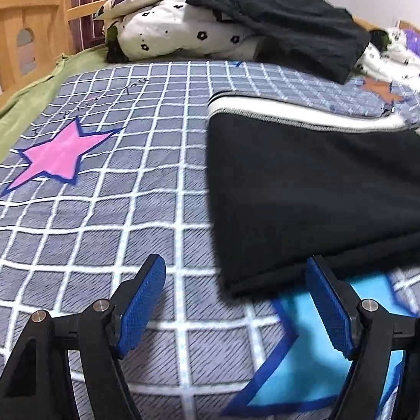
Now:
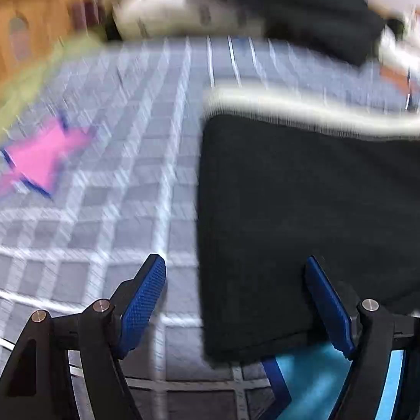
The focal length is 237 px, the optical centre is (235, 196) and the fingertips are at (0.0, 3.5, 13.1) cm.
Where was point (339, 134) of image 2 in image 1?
[322, 128]
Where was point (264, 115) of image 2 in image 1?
[258, 113]
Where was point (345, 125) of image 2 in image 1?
[328, 121]
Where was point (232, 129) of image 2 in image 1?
[232, 126]
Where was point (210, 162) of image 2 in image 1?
[215, 148]
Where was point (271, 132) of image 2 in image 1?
[265, 128]
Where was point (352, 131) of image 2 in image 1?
[334, 125]
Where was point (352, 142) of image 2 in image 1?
[333, 138]
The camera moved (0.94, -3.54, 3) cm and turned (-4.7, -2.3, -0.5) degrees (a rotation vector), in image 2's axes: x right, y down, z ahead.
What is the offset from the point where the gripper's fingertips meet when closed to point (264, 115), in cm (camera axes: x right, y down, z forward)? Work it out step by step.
Match in image 1: (258, 113)
Lens distortion: small
Without the rotation = (258, 113) rotated by (4.7, 2.3, 0.5) degrees = (269, 90)
Parallax in y = 90 - 115 = -25 px
Pixels from centre = 90 - 196 = -106 px
Depth = (focal length × move down - pixels from centre × move ahead) / parallax = (237 × (-3.54) - (-106) × 3) / (-25) = (-838.98 - (-318)) / (-25) = -520.98 / (-25) = 20.8 cm
Right of the camera ≈ 2.7 cm
Down from the camera ≈ -7.5 cm
From the fingertips = (right, down, depth) - fingertips = (2.7, -7.5, 20.8) - (0.0, 3.5, 13.1) = (2.7, -11.0, 7.7) cm
Is that point where the fingertips would close? no
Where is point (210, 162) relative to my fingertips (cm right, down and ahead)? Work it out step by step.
Match in image 1: (215, 148)
Lens distortion: small
Without the rotation = (215, 148) rotated by (4.7, 2.3, 0.5) degrees = (225, 127)
Parallax in y = 127 - 162 = -35 px
Pixels from centre = 127 - 196 = -69 px
Depth = (focal length × move down - pixels from centre × move ahead) / parallax = (237 × (-3.54) - (-69) × 3) / (-35) = (-838.98 - (-207)) / (-35) = -631.98 / (-35) = 18.1 cm
Right of the camera = (x - centre x) × depth / focal length = (210 - 235) × 18.1 / 237 = -1.9 cm
Down from the camera = (y - centre y) × depth / focal length = (162 - 196) × 18.1 / 237 = -2.6 cm
From the fingertips = (right, down, depth) - fingertips = (-1.9, -2.6, 18.1) - (0.0, 3.5, 13.1) = (-1.9, -6.1, 5.0) cm
Is that point where the fingertips would close? no
